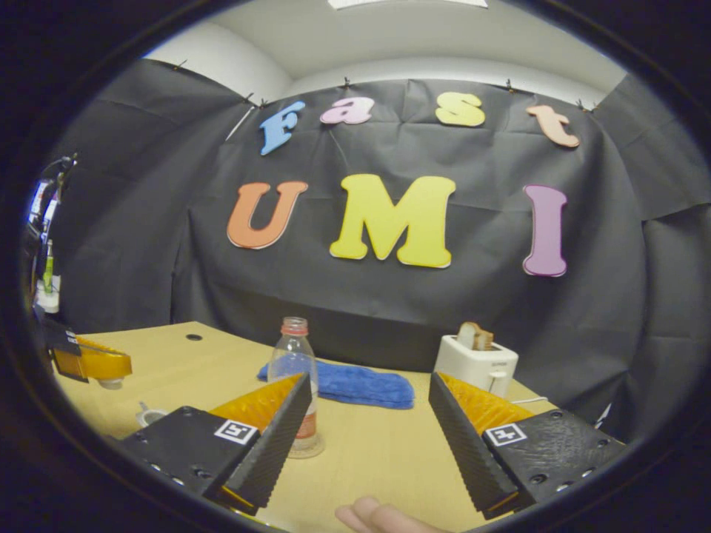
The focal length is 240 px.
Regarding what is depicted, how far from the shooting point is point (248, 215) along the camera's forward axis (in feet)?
2.84

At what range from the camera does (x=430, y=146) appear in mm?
694

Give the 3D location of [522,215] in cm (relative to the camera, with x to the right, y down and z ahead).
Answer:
(46.1, -16.6, 53.0)

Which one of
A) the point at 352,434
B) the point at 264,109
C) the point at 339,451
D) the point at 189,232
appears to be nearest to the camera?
the point at 339,451

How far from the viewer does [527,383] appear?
48.9 centimetres

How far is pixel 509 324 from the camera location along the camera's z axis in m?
0.54

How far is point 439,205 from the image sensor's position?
0.64 m

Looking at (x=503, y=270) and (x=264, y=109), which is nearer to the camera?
(x=503, y=270)

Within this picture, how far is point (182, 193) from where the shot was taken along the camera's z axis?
959mm

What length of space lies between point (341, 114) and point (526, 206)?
885 millimetres

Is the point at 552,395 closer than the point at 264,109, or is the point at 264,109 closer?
the point at 552,395

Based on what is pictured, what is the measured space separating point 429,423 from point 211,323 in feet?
3.03

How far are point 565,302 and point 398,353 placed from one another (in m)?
0.52

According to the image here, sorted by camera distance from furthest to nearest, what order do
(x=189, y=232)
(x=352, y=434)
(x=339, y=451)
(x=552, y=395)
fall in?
(x=189, y=232) → (x=552, y=395) → (x=352, y=434) → (x=339, y=451)

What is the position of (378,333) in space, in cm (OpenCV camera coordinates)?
(6.2, 21.6, 65.0)

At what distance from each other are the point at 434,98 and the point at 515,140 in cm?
41.8

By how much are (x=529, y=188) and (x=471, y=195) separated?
18.3 cm

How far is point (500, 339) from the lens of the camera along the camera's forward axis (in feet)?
1.80

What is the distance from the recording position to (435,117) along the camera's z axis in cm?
71.2

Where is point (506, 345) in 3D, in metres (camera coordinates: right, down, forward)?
(0.423, 0.254, 0.540)

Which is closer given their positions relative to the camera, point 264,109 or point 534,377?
point 534,377

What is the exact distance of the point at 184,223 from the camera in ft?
3.21

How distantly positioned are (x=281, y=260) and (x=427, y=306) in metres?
0.49
